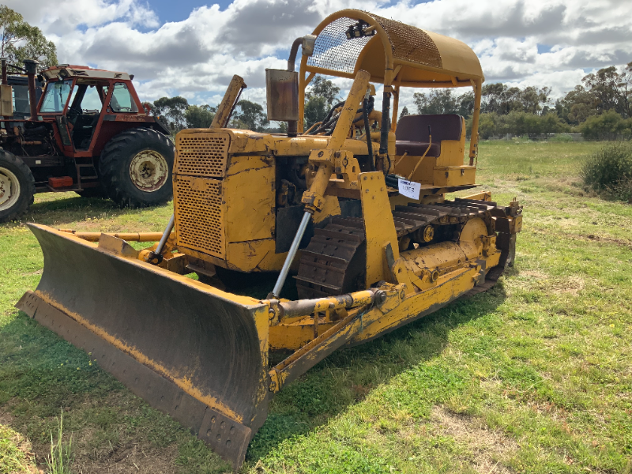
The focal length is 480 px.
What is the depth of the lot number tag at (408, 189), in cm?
419.9
